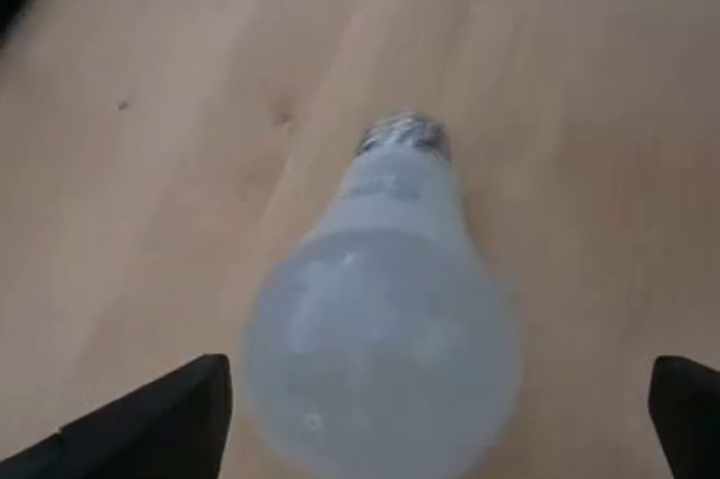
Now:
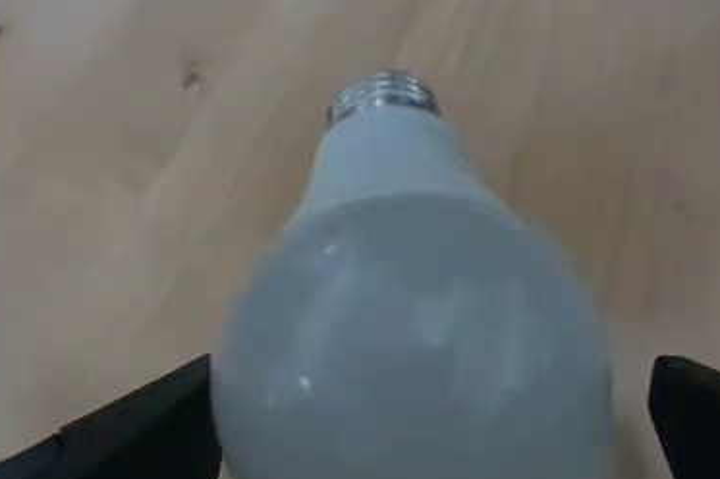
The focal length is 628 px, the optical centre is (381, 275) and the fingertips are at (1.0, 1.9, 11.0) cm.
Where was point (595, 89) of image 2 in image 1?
[617, 85]
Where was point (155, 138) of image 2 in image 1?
[260, 167]
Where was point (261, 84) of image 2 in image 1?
[338, 114]
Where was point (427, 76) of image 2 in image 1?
[471, 93]
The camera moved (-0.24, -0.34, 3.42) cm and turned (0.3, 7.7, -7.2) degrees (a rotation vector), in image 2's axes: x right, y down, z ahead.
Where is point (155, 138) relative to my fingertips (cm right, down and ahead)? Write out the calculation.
In image 1: (260, 167)
Lens distortion: small
Without the rotation = (260, 167) rotated by (-0.3, -7.7, 7.2) degrees = (185, 147)
Disparity in x = 185 − 155 = 30 px
Pixels from centre = 185 − 381 = -196 px
Depth = (focal length × move right − pixels from centre × move ahead) ÷ disparity = (628 × (-0.24) − (-196) × 3.42) ÷ 30 = (-150.72 − (-670.32)) ÷ 30 = 519.6 ÷ 30 = 17.3 cm
Right of the camera = (x − centre x) × depth ÷ focal length = (155 − 381) × 17.3 ÷ 628 = -6.2 cm
Down from the camera = (y − centre y) × depth ÷ focal length = (138 − 275) × 17.3 ÷ 628 = -3.8 cm
Offset = (right, down, depth) − fingertips = (-6.2, -3.8, 17.3) − (1.0, 1.9, 11.0) = (-7.2, -5.7, 6.3) cm
Between the fingers? no
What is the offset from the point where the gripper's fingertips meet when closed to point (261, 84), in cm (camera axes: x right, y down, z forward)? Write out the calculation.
In image 1: (338, 114)
Lens distortion: small, but the parallax is too slight for a reliable depth
Depth by eye ≈ 17.1 cm
Right of the camera = (x − centre x) × depth ÷ focal length = (261 − 381) × 17.1 ÷ 628 = -3.3 cm
Down from the camera = (y − centre y) × depth ÷ focal length = (84 − 275) × 17.1 ÷ 628 = -5.2 cm
Offset = (right, down, depth) − fingertips = (-3.3, -5.2, 17.1) − (1.0, 1.9, 11.0) = (-4.3, -7.1, 6.1) cm
Between the fingers? no
